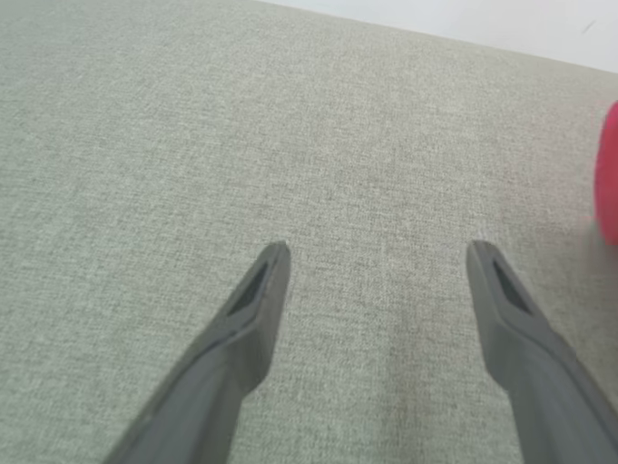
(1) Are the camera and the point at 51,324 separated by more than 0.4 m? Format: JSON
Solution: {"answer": false}
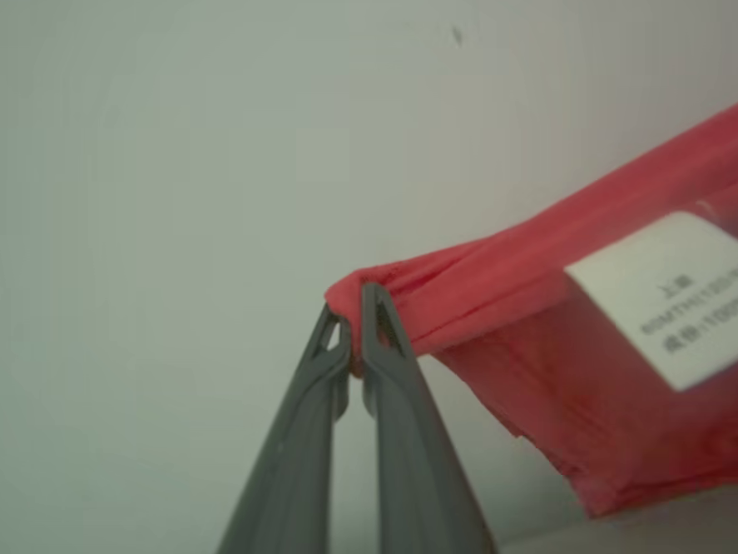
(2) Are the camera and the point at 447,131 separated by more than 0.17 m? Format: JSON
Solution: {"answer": true}
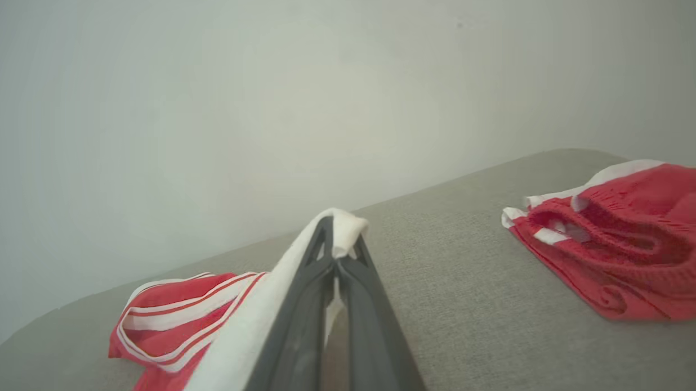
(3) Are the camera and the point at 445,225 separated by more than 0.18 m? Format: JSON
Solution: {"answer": true}
